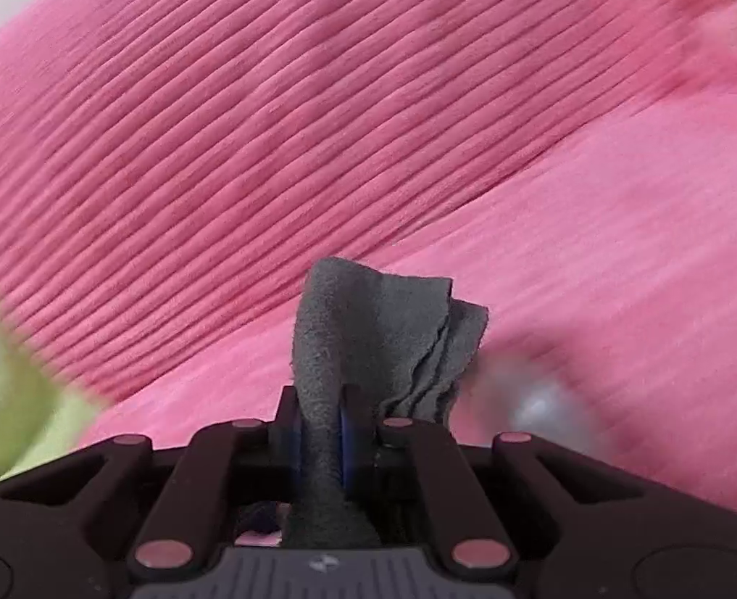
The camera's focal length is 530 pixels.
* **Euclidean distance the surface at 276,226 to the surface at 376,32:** 204 millimeters
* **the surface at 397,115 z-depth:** 478 millimeters
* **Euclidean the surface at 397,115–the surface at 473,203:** 110 millimeters
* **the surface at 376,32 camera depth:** 449 millimeters
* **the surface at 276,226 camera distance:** 493 millimeters
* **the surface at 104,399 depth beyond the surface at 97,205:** 95 millimeters
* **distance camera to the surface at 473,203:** 504 millimeters
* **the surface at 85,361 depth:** 533 millimeters
